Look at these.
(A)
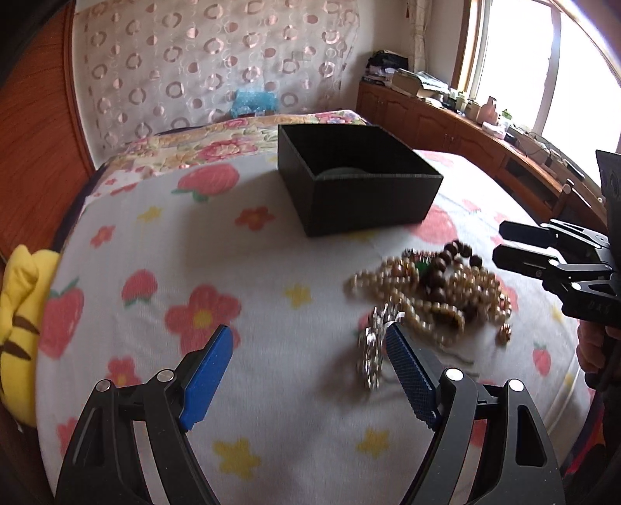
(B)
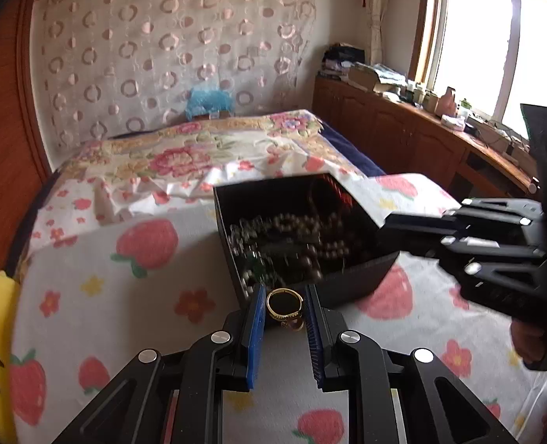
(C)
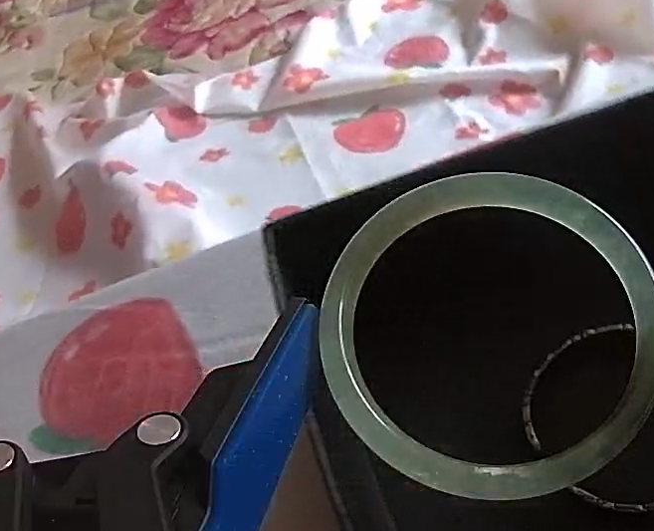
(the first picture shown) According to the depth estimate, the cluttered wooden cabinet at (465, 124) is 100.6 cm from the camera.
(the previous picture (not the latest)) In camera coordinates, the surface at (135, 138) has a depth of 107.9 cm.
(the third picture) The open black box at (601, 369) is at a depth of 16.5 cm.
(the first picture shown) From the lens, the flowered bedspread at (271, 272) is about 17.2 cm away.
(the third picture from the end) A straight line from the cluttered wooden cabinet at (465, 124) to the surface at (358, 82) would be 121.8 cm long.
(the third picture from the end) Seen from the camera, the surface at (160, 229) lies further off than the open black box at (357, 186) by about 2.7 cm.
